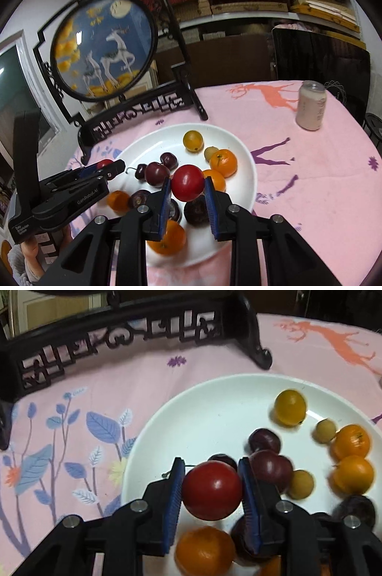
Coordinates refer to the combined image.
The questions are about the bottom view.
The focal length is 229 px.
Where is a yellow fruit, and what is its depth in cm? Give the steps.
Pixel: (290, 407)
Opposite edges: (290, 389), (290, 426)
Size in pixels = 426 - 389 = 37 px
Actual size: about 3.7 cm
Depth = focal length * actual size / size in pixels = 229 * 3.7 / 37 = 22.9 cm
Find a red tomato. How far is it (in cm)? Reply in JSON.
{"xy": [212, 491], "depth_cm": 9.7}
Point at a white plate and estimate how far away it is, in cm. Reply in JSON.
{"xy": [210, 415], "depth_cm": 22.8}
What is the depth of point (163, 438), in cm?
19.3
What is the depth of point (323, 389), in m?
0.240
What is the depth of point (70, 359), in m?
0.254
